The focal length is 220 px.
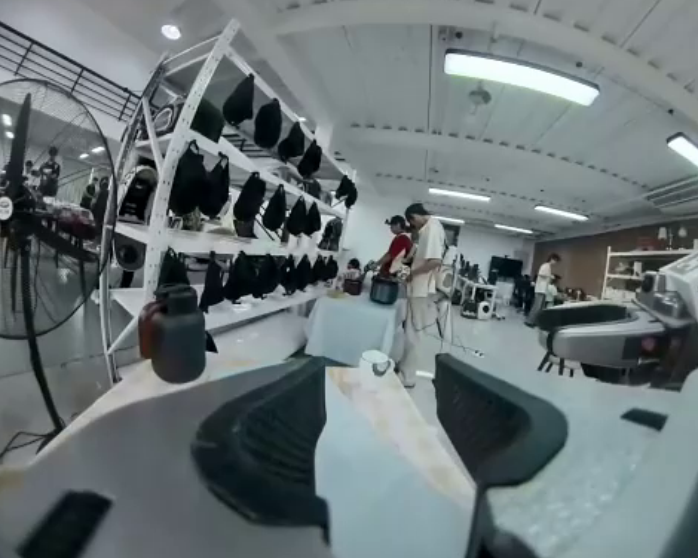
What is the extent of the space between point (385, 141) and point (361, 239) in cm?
250.4

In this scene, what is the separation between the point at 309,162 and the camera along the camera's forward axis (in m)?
1.454

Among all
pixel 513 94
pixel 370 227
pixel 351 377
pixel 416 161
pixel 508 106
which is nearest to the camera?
pixel 351 377

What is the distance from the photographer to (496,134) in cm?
215.8

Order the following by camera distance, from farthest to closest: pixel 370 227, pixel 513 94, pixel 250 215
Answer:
1. pixel 370 227
2. pixel 513 94
3. pixel 250 215

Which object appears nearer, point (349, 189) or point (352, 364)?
point (352, 364)

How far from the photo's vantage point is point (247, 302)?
1.332 meters

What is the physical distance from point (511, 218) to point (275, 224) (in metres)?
5.485

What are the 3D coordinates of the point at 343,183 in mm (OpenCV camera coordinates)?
(-70, -969, 2147)

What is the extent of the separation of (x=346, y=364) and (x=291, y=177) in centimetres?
159.2

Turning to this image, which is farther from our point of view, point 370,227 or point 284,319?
point 370,227

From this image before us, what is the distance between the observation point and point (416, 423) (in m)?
0.469

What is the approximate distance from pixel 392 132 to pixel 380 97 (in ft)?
2.444

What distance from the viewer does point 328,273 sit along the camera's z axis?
87.61 inches

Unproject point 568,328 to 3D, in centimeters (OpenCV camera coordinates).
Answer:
(17.8, 4.9, 13.5)

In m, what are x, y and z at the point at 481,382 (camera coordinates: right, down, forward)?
(0.044, 0.037, 0.066)

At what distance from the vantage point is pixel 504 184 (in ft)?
11.588

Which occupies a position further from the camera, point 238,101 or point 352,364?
point 352,364

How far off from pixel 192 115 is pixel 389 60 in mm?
1917

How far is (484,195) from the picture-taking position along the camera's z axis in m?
3.690

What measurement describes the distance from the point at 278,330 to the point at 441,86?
304.2cm

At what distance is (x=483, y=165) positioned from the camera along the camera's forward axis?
3.044 m

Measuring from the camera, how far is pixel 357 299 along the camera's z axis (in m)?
2.112
